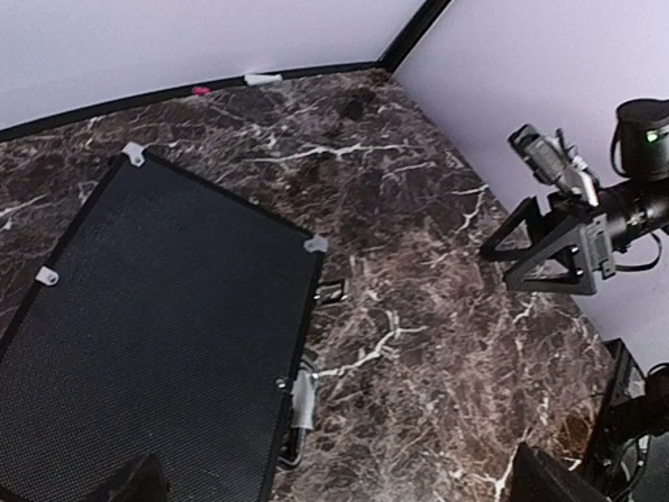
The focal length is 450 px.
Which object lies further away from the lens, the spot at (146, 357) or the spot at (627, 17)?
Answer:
the spot at (627, 17)
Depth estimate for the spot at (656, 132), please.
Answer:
roughly 310 millimeters
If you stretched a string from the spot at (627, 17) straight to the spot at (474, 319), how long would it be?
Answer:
roughly 558 millimeters
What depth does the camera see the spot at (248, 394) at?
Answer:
roughly 301 millimeters
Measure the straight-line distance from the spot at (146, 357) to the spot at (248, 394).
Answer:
roughly 75 millimeters
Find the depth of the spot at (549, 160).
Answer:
roughly 353 millimeters
